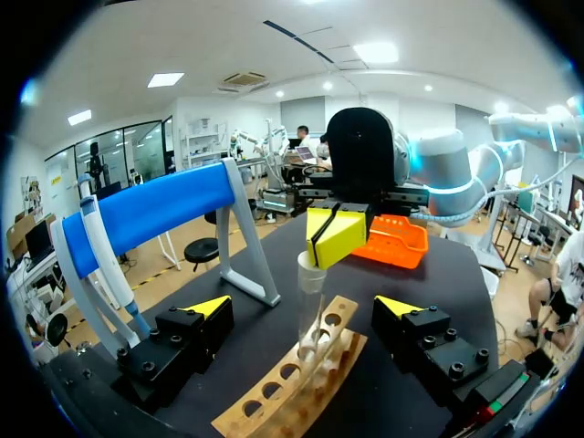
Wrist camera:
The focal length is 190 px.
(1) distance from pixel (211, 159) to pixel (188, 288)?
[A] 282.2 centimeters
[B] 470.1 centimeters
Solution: [B]
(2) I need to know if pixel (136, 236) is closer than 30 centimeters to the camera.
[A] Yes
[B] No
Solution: [A]
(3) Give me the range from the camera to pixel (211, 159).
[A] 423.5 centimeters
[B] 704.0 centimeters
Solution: [A]
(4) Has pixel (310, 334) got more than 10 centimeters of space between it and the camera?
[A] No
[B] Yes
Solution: [B]
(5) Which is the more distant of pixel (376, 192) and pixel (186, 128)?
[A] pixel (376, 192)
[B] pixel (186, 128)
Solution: [B]
